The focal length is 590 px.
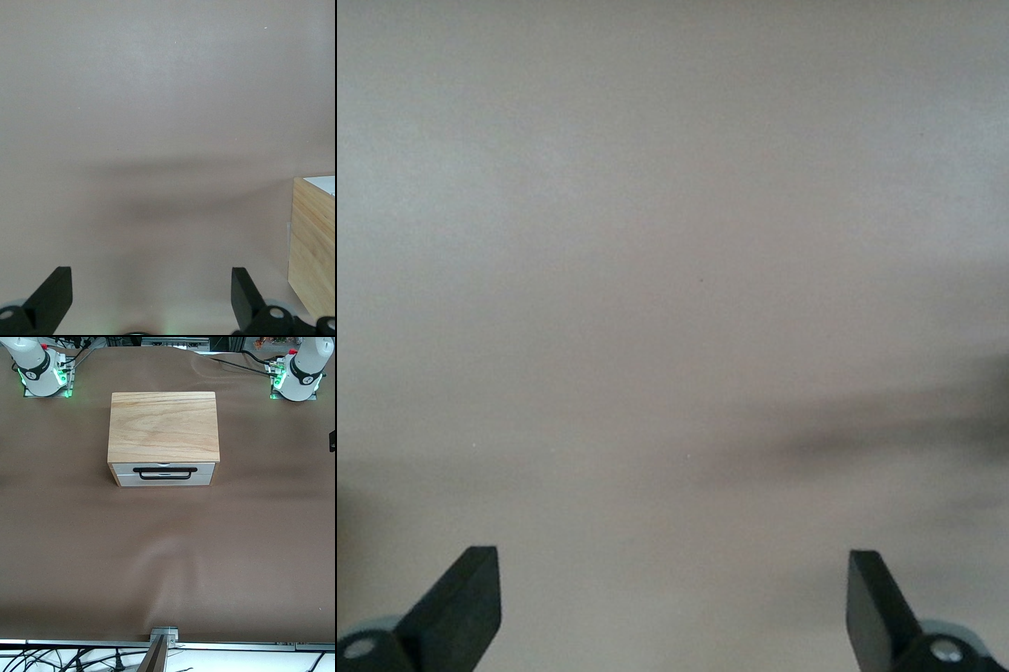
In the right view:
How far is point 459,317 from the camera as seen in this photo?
1.870 ft

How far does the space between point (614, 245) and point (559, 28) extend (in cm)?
19.1

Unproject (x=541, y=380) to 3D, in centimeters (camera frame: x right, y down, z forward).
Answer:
(-12.4, 4.3, 57.5)

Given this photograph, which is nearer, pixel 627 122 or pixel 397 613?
pixel 627 122

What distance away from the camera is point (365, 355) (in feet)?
1.91

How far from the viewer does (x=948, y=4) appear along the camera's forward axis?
49.6 cm

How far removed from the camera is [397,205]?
55.7 cm

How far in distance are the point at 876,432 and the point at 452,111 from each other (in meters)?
0.49

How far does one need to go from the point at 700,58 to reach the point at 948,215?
0.861 feet

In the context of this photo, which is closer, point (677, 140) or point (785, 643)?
point (677, 140)

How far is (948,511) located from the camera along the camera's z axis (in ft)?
1.87

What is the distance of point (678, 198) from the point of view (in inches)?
21.21

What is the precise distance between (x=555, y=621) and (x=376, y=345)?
0.33m

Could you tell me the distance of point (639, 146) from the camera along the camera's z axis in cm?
53.4

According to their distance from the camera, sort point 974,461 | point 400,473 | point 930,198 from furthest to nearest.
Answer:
point 400,473 > point 974,461 > point 930,198

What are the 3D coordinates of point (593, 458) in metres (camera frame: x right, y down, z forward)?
(-0.077, 0.120, 0.585)

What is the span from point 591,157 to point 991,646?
0.64m

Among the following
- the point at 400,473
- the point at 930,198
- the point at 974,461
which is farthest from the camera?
the point at 400,473

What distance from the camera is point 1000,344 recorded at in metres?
0.54

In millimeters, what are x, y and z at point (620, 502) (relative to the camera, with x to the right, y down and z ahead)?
(-51, 166, 590)

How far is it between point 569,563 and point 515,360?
21.3 cm

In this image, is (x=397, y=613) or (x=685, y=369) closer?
(x=685, y=369)

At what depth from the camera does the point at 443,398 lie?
58.4 centimetres
